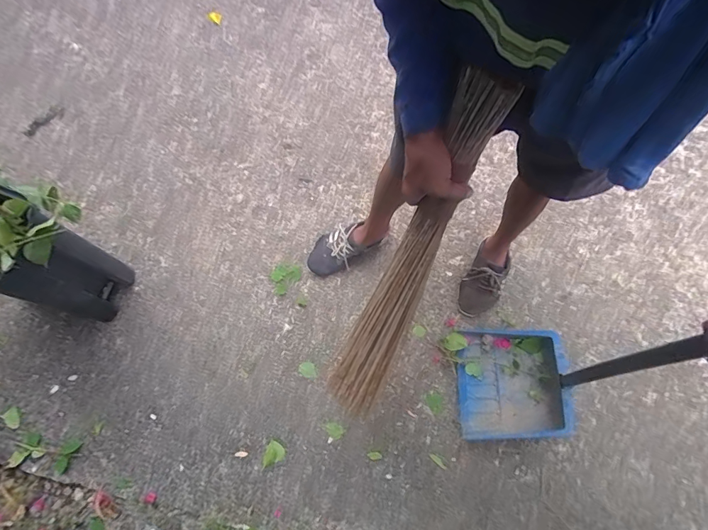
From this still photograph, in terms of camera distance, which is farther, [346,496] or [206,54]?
[206,54]

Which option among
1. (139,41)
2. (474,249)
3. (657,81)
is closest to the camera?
(657,81)

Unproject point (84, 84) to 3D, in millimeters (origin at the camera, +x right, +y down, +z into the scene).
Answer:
(-1031, -689, 1540)

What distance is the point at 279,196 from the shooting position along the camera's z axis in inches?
50.56

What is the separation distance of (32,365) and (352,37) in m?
1.496

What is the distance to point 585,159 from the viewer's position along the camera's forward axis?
27.5 cm

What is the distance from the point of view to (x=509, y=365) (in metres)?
1.035

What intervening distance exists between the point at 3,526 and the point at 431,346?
1.183 metres

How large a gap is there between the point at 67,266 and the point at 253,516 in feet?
2.419

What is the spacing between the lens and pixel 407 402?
106.1 centimetres

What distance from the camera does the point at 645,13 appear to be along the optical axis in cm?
18.4

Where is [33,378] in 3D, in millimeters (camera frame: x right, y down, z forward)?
(-878, 312, 1107)

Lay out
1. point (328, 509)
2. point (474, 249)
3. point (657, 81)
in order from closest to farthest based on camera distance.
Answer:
point (657, 81) < point (328, 509) < point (474, 249)

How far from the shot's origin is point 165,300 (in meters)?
1.176

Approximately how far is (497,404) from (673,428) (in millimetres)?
457

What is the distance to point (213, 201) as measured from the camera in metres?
1.292

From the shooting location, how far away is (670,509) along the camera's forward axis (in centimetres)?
97.3

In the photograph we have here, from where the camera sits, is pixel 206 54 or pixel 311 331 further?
pixel 206 54

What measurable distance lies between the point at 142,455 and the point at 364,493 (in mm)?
579

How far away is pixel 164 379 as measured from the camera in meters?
1.105

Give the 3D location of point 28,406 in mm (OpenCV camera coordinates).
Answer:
(-877, 381, 1086)

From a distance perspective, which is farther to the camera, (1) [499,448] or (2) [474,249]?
(2) [474,249]

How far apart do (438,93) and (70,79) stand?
5.538 feet
